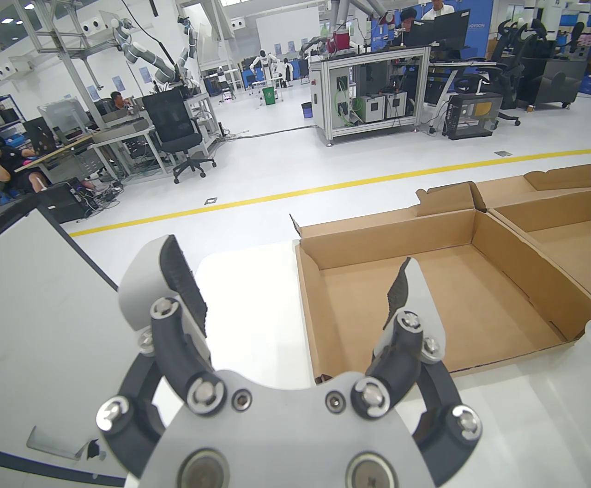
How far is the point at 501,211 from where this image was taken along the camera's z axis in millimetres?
358

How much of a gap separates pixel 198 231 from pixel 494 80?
406.1 centimetres

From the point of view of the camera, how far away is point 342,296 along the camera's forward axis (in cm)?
35.4

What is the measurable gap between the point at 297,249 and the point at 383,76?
3590 mm

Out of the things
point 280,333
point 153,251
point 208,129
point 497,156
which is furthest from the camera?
point 208,129

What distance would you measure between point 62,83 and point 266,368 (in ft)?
18.206

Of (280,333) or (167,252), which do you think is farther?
(280,333)

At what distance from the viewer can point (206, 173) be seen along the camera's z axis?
9.636ft

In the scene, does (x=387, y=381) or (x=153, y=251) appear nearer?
(x=387, y=381)

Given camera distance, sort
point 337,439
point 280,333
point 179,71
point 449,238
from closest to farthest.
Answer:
point 337,439, point 280,333, point 449,238, point 179,71

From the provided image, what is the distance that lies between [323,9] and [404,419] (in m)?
7.515

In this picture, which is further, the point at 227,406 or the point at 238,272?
the point at 238,272

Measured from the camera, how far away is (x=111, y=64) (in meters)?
3.427

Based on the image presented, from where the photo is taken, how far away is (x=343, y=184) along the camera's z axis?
2100 mm

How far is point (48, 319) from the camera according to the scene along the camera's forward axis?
0.385 m

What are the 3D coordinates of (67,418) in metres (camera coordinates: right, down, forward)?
(-0.414, 0.322, 0.367)

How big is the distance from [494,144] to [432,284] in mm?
2961

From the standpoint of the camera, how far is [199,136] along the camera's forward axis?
274.7cm

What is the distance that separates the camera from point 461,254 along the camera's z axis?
37.4 centimetres

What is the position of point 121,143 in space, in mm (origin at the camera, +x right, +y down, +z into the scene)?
(-2563, -1599, 3261)

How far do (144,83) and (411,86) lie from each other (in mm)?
4149

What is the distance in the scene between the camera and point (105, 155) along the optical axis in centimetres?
315.7

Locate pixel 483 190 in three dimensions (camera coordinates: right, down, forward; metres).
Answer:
(0.506, -0.147, 0.544)
